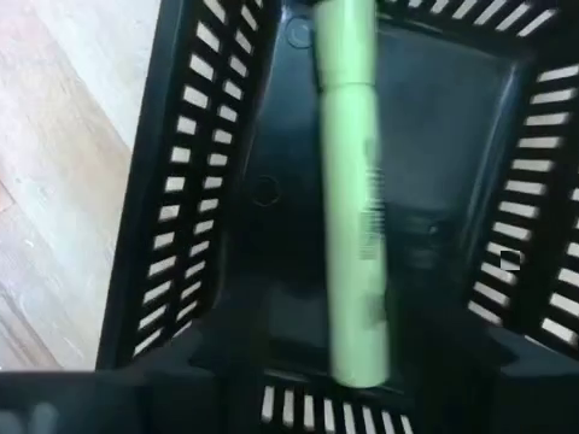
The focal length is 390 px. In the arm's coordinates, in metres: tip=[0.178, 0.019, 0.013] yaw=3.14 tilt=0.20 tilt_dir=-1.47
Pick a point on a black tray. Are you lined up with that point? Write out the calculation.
Black tray: at (578, 242)
Where the gripper would land: (324, 265)
Error right in the image ≈ 0.064 m
Error up in the image ≈ 0.014 m
Image right, in the arm's axes = (cos(yaw), sin(yaw)) = (cos(3.14), sin(3.14)) = (-1.000, 0.002)
Image up, in the arm's axes = (-sin(yaw), cos(yaw)) = (-0.002, -1.000)
Move = error right × image right + error up × image up = 0.064 × (-1.000, 0.002) + 0.014 × (-0.002, -1.000) = (-0.064, -0.014) m
New position = tip + move = (0.178, 0.019) + (-0.064, -0.014) = (0.114, 0.005) m
Length of the move = √((-0.064)² + (-0.014)²) = 0.066 m
Lined up (within 0.02 m)? 0.066 ≥ 0.02, so no
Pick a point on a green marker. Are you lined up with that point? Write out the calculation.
Green marker: at (351, 205)
Where the gripper would land: (324, 265)
Error right in the image ≈ 0.009 m
Error up in the image ≈ 0.020 m
Image right, in the arm's axes = (cos(yaw), sin(yaw)) = (cos(3.14), sin(3.14)) = (-1.000, 0.002)
Image up, in the arm's axes = (-sin(yaw), cos(yaw)) = (-0.002, -1.000)
Move = error right × image right + error up × image up = 0.009 × (-1.000, 0.002) + 0.020 × (-0.002, -1.000) = (-0.009, -0.020) m
New position = tip + move = (0.178, 0.019) + (-0.009, -0.020) = (0.169, -0.001) m
Length of the move = √((-0.009)² + (-0.020)²) = 0.022 m
Lined up (within 0.02 m)? 0.022 ≥ 0.02, so no
